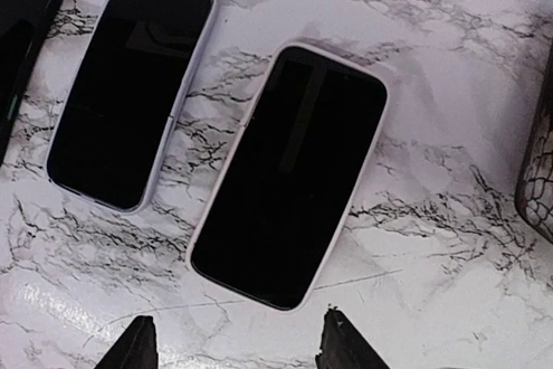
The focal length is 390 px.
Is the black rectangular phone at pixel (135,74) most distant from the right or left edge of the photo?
right
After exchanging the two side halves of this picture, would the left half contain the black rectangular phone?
no
